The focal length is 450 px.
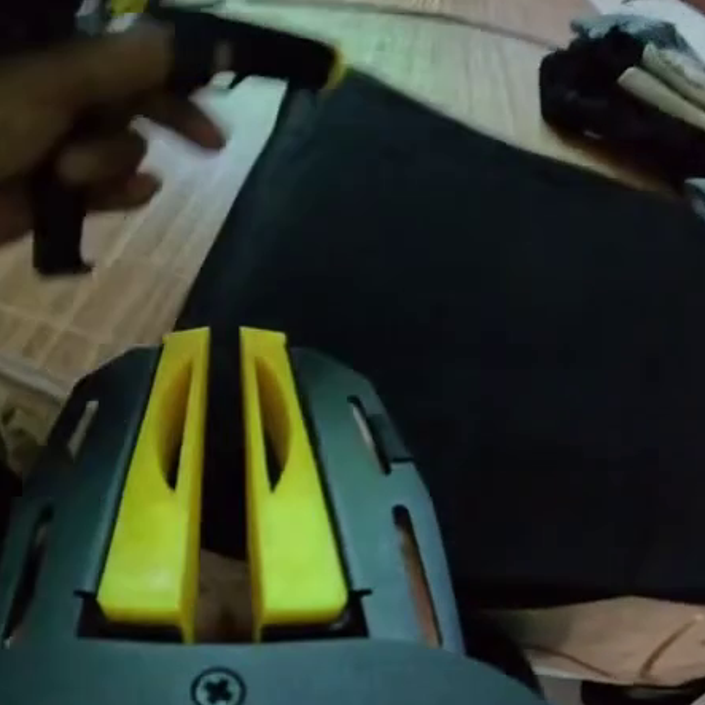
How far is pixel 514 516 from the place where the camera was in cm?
23.7

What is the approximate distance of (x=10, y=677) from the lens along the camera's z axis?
0.034 m

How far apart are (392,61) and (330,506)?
66.9cm

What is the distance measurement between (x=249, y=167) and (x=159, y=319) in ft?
0.617

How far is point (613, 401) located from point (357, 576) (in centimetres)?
27.6

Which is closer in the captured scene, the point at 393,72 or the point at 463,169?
the point at 463,169

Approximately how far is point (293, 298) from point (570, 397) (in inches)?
7.73

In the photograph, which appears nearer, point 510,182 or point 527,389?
point 527,389

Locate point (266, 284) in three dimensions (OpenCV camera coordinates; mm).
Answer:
(-61, -50, 316)

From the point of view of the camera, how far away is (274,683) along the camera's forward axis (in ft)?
0.146

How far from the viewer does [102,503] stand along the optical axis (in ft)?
0.214

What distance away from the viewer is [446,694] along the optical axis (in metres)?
0.047

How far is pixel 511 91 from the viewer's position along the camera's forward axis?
0.554m

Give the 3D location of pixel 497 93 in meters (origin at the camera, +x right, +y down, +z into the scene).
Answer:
(0.212, -0.339, 0.543)

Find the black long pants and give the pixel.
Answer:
(481, 328)

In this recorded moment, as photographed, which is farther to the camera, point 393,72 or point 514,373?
point 393,72

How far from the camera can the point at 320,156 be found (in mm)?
394

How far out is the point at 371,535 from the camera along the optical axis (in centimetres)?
7.3
